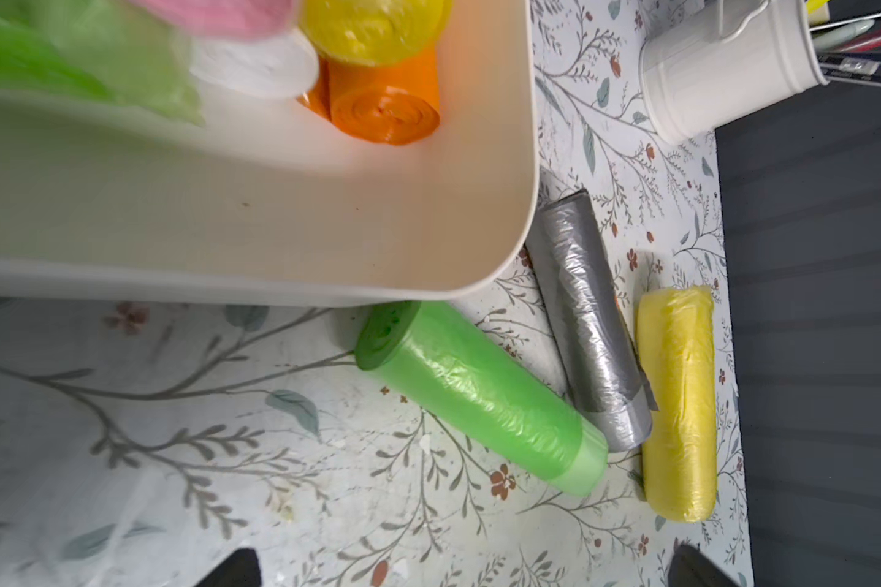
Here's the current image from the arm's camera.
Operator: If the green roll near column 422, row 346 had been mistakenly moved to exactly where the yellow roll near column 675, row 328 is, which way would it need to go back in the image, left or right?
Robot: left
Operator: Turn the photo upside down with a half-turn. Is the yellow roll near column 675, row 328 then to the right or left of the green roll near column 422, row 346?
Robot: left
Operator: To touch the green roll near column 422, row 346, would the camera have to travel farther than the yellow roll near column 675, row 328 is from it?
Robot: no
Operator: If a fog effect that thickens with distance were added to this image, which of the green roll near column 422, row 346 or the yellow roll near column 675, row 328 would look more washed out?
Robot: the yellow roll
